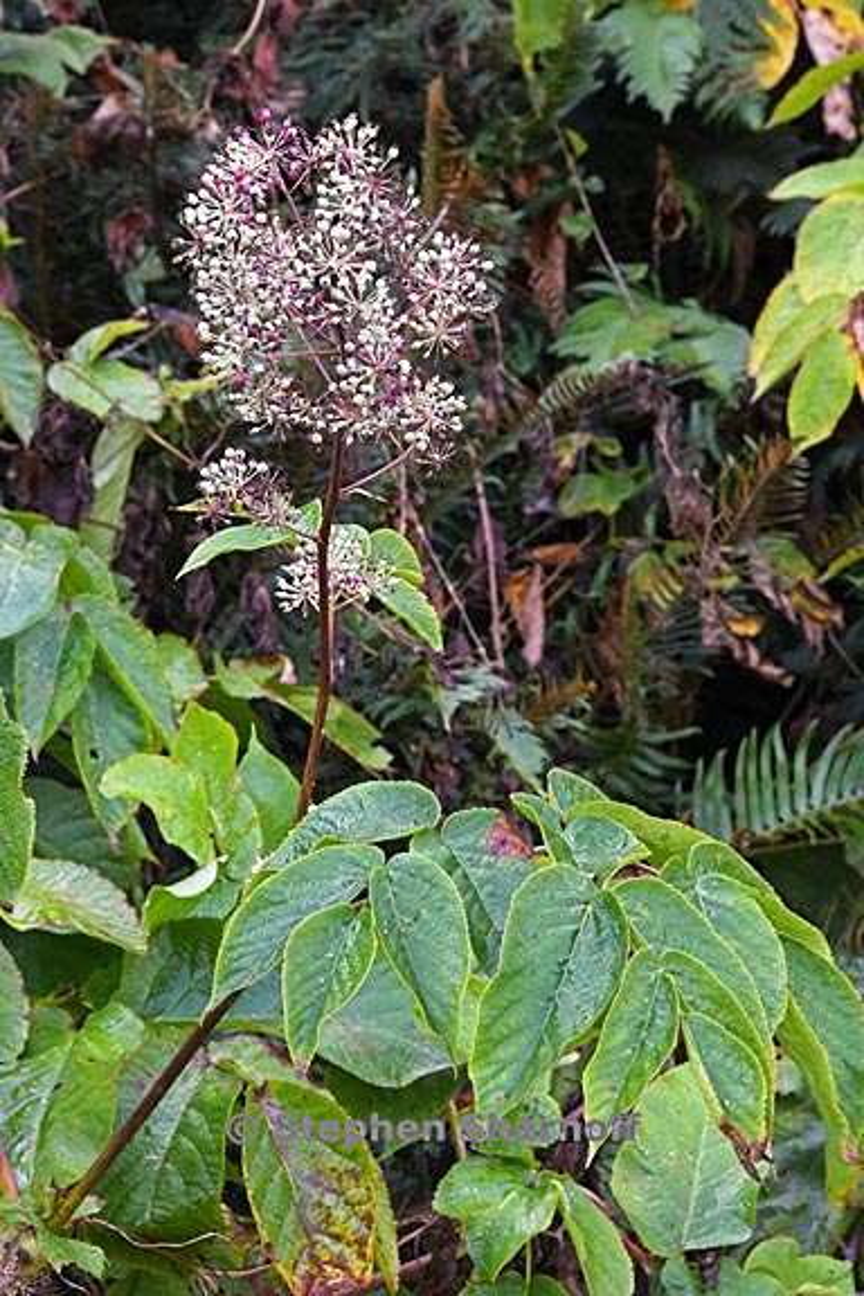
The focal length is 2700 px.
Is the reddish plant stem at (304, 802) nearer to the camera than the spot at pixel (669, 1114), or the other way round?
the reddish plant stem at (304, 802)

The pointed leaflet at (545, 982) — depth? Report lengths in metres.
approximately 1.666 metres

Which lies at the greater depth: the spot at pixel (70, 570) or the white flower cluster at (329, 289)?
the spot at pixel (70, 570)

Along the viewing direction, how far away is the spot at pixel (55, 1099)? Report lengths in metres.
approximately 2.061 metres

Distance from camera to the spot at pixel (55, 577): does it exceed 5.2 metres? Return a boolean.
false

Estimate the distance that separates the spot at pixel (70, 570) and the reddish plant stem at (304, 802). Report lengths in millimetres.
approximately 582 millimetres

